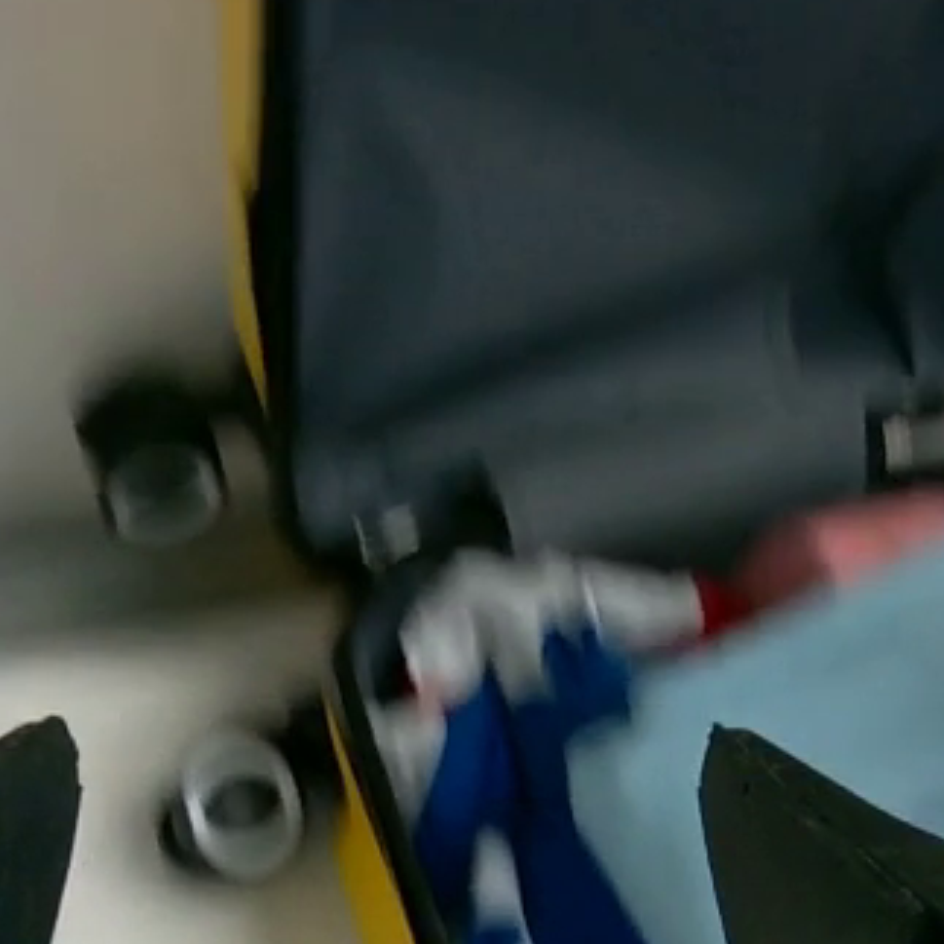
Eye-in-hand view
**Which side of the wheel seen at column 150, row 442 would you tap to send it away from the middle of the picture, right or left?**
right

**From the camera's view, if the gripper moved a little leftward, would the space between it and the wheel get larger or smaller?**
smaller

